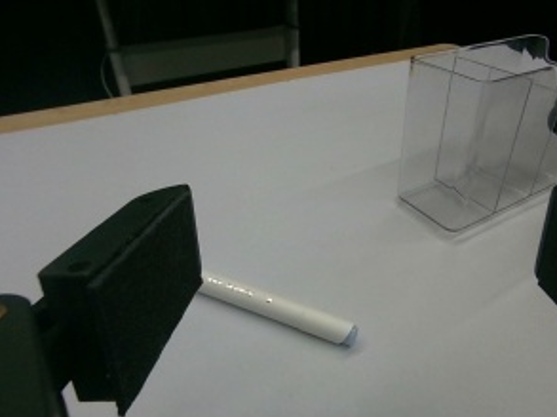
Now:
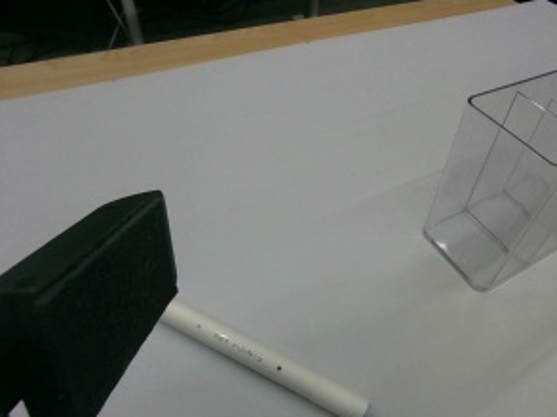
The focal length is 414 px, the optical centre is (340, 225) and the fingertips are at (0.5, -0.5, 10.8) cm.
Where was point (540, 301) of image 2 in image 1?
[505, 245]
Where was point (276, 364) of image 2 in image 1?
[265, 299]
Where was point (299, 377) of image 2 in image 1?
[286, 308]
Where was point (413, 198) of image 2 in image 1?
[381, 177]
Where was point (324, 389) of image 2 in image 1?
[310, 316]
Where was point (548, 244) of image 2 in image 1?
[505, 199]
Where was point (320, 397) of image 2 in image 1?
[306, 323]
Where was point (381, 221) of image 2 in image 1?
[357, 194]
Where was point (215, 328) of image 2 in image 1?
[212, 277]
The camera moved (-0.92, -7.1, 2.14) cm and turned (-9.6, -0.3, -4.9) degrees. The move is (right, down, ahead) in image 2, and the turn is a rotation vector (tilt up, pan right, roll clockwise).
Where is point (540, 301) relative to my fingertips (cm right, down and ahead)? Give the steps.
Same point in image 1: (505, 245)
Lens distortion: small
With the camera's turn undone = (505, 245) rotated by (9.6, 0.3, 4.9) degrees = (509, 190)
Parallax in y = 190 - 301 = -111 px
Pixels from centre = 190 - 225 = -35 px
Depth = (focal length * move down - pixels from centre * move ahead) / parallax = (414 * (-7.1) - (-35) * 2.14) / (-111) = (-2939.4 - (-74.9)) / (-111) = -2864.5 / (-111) = 25.8 cm
Right of the camera = (x - centre x) * depth / focal length = (540 - 340) * 25.8 / 414 = 12.5 cm
Down from the camera = (y - centre y) * depth / focal length = (301 - 225) * 25.8 / 414 = 4.7 cm
From the fingertips = (right, down, depth) - fingertips = (12.5, 4.7, 25.8) - (0.5, -0.5, 10.8) = (12.0, 5.2, 15.0) cm
Between the fingers? no
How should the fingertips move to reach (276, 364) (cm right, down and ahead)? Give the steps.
Same point in image 1: (265, 299)
Lens distortion: small
With the camera's turn undone = (265, 299) rotated by (9.6, 0.3, 4.9) degrees = (265, 222)
Parallax in y = 222 - 364 = -142 px
Pixels from centre = 222 - 225 = -3 px
Depth = (focal length * move down - pixels from centre * move ahead) / parallax = (414 * (-7.1) - (-3) * 2.14) / (-142) = (-2939.4 - (-6.42)) / (-142) = -2932.98 / (-142) = 20.7 cm
Right of the camera = (x - centre x) * depth / focal length = (276 - 340) * 20.7 / 414 = -3.2 cm
Down from the camera = (y - centre y) * depth / focal length = (364 - 225) * 20.7 / 414 = 6.9 cm
From the fingertips = (right, down, depth) - fingertips = (-3.2, 6.9, 20.7) - (0.5, -0.5, 10.8) = (-3.7, 7.4, 9.9) cm
Between the fingers? no
